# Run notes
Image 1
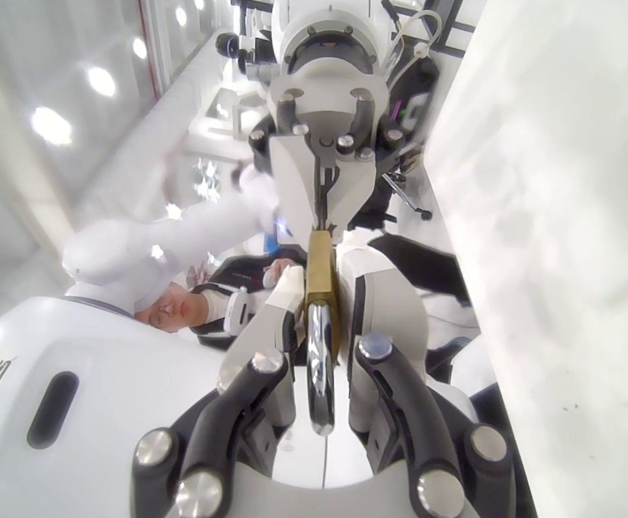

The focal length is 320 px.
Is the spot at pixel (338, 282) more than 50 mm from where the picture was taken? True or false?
True
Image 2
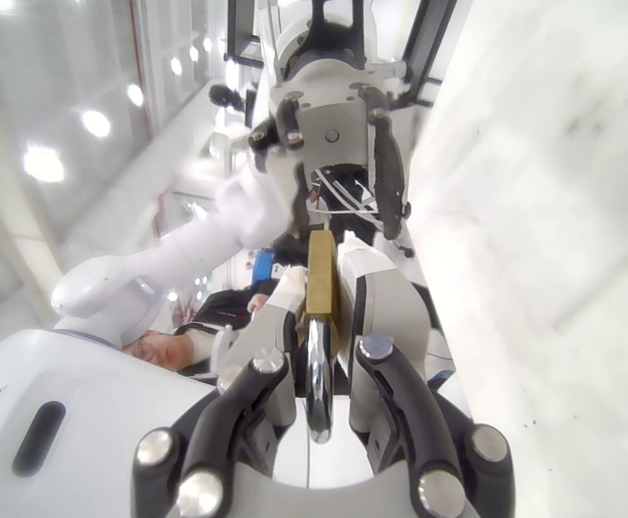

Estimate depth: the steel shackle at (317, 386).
89 mm
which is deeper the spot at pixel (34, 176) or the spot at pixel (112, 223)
The spot at pixel (112, 223)
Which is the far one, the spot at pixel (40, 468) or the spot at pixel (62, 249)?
The spot at pixel (62, 249)
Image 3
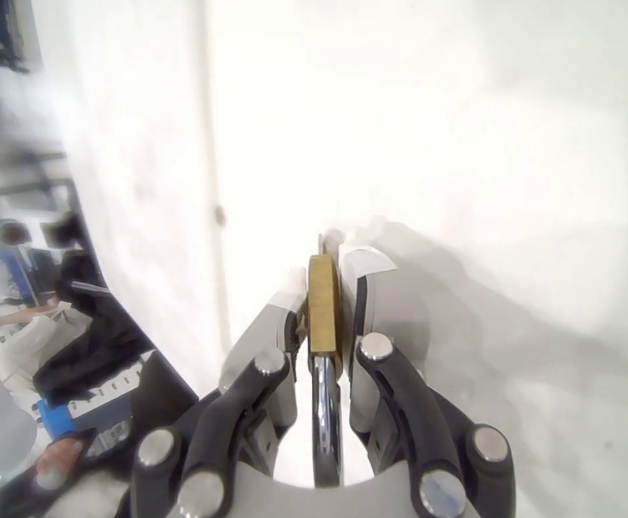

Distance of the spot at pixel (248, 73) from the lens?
139 mm
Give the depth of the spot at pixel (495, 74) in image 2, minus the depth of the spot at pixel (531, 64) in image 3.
273 mm
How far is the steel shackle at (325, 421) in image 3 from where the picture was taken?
87 mm
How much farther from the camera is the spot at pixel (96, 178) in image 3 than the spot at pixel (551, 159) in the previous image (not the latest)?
123 mm
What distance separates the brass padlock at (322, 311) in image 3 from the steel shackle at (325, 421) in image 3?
31 mm
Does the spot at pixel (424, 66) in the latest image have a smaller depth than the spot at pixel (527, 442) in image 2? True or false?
True
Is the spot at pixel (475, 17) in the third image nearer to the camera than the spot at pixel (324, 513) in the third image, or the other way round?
The spot at pixel (324, 513) in the third image
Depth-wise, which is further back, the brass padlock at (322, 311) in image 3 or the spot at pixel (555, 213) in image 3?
The brass padlock at (322, 311) in image 3
